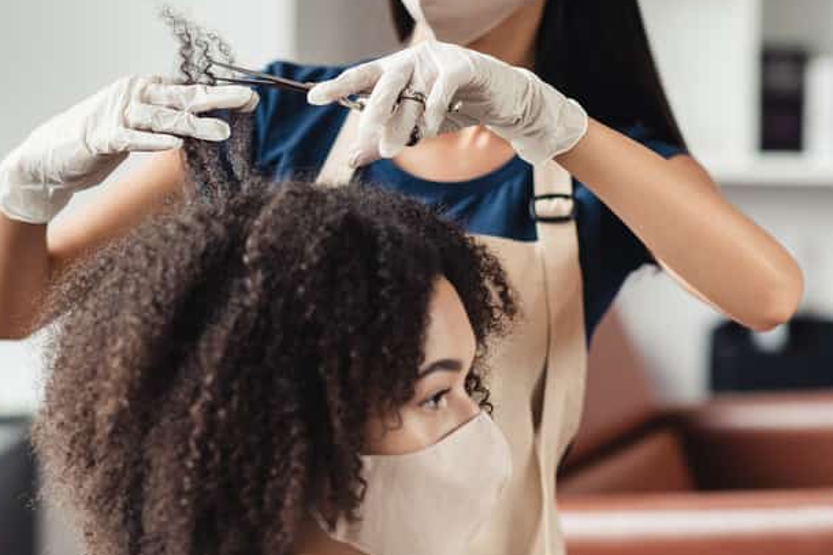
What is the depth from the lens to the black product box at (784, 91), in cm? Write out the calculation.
Edge pixels: (786, 42), (778, 153)
True size parallel to the image plane: about 24.9 cm
Size in the image = sqrt((786 - 778)^2 + (153 - 42)^2) = 111 px
Focal length: about 1480 px
Depth = focal length * true size / size in the image = 1480 * 24.9 / 111 = 332.0 cm
